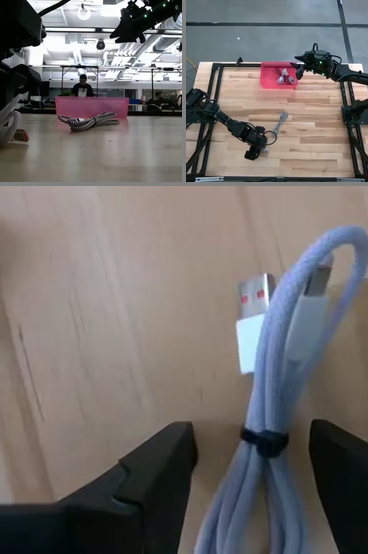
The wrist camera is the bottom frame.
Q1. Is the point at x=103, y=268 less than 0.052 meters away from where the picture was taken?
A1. No.

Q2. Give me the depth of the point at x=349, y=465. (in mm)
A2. 77 millimeters.

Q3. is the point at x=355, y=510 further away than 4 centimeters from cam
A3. Yes.

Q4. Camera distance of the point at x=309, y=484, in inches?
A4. 3.9 inches.

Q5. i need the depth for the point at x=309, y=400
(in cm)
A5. 10.1 centimeters.

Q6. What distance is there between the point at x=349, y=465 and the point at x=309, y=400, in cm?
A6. 2.7 centimeters.

